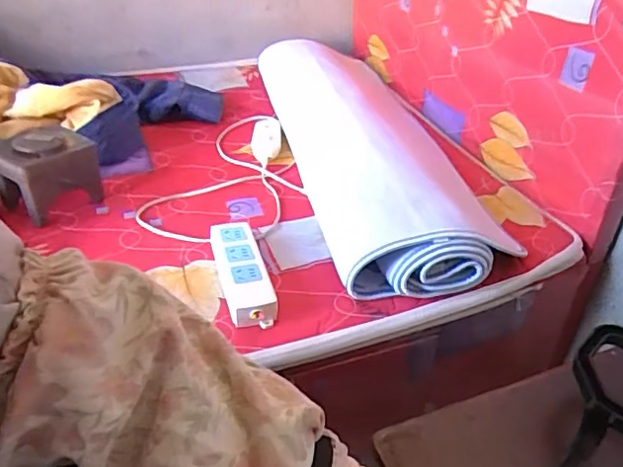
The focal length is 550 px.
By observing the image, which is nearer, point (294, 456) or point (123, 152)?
point (294, 456)

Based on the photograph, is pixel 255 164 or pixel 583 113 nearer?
pixel 583 113

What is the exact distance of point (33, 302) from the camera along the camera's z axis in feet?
0.993

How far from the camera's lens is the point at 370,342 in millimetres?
659

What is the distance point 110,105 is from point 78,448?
744 millimetres

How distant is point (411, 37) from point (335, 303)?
2.272 ft

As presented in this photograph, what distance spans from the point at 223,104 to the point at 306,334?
0.652 m

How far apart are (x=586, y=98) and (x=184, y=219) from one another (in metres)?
0.595

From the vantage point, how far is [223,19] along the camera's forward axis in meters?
1.235

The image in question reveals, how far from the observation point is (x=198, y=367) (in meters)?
0.335

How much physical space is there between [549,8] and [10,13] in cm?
96.8

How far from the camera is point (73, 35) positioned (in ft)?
3.800

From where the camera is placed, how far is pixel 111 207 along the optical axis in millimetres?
853

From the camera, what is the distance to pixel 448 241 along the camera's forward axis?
649 mm

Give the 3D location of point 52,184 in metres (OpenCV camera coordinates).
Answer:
(-0.379, -0.071, 0.865)

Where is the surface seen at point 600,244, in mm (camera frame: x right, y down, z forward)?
(409, 16, 748)

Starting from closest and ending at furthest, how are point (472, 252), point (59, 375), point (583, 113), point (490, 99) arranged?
point (59, 375), point (472, 252), point (583, 113), point (490, 99)

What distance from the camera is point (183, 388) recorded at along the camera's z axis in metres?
0.318

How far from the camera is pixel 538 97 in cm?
82.2

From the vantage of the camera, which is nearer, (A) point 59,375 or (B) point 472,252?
(A) point 59,375

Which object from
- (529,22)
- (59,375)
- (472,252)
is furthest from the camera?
(529,22)

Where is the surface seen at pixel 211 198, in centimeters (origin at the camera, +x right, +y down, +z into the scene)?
(-15.2, -5.2, 88.3)

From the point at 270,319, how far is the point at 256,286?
0.042 m
